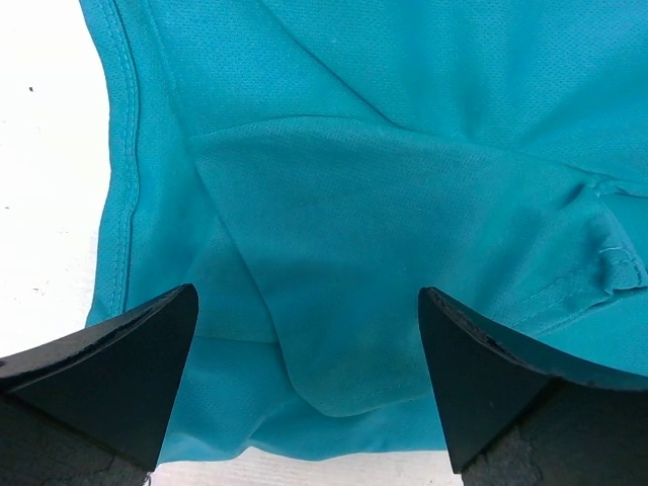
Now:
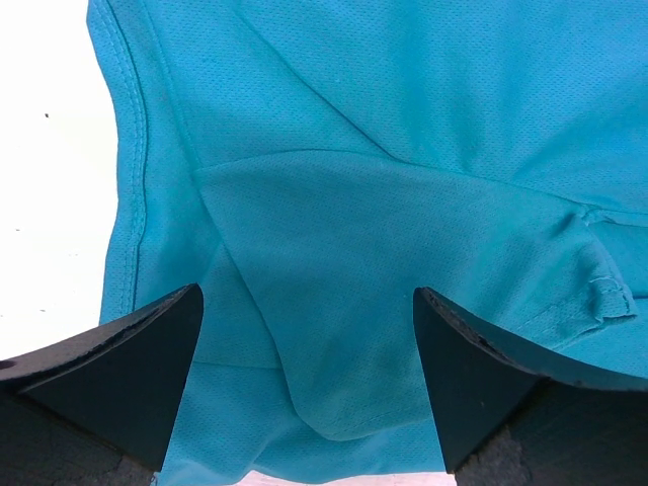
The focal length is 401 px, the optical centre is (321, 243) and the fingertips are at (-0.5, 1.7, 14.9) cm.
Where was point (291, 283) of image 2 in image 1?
[288, 256]
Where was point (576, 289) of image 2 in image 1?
[585, 261]
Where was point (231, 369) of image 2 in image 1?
[227, 342]
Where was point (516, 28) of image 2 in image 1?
out of view
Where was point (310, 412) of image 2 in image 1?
[307, 388]
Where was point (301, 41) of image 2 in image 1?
out of view
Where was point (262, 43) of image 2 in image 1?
[255, 1]
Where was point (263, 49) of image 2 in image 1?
[256, 8]
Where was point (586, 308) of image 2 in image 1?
[595, 280]
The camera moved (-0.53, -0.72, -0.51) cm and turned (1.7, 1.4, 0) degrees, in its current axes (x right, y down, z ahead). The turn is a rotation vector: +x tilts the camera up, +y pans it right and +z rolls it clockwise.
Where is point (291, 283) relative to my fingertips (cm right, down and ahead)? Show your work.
Match in image 1: (288, 256)
Lens distortion: small
Without the rotation = (288, 256) rotated by (-1.7, -1.4, 0) degrees = (278, 268)
Disparity in y = 268 - 283 = -15 px
Pixels from centre = 268 - 243 = 25 px
Depth = (focal length · move down - pixels from centre · move ahead) / disparity = (401 · (-0.72) - 25 · (-0.51)) / (-15) = (-288.72 - (-12.75)) / (-15) = -275.97 / (-15) = 18.4 cm
Right of the camera = (x - centre x) · depth / focal length = (291 - 321) · 18.4 / 401 = -1.4 cm
Down from the camera = (y - centre y) · depth / focal length = (283 - 243) · 18.4 / 401 = 1.8 cm
From the fingertips = (right, down, depth) - fingertips = (-1.4, 1.8, 18.4) - (-0.5, 1.7, 14.9) = (-0.9, 0.1, 3.5) cm
Between the fingers? no
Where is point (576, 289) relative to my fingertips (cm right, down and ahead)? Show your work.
Match in image 1: (585, 261)
Lens distortion: small
Without the rotation = (585, 261) rotated by (-1.7, -1.4, 0) degrees = (572, 273)
Disparity in y = 273 - 289 = -16 px
Pixels from centre = 273 - 243 = 30 px
Depth = (focal length · move down - pixels from centre · move ahead) / disparity = (401 · (-0.72) - 30 · (-0.51)) / (-16) = (-288.72 - (-15.3)) / (-16) = -273.42 / (-16) = 17.1 cm
Right of the camera ≈ 11.1 cm
Down from the camera ≈ 2.0 cm
From the fingertips = (right, down, depth) - fingertips = (11.1, 2.0, 17.1) - (-0.5, 1.7, 14.9) = (11.6, 0.3, 2.2) cm
Between the fingers? no
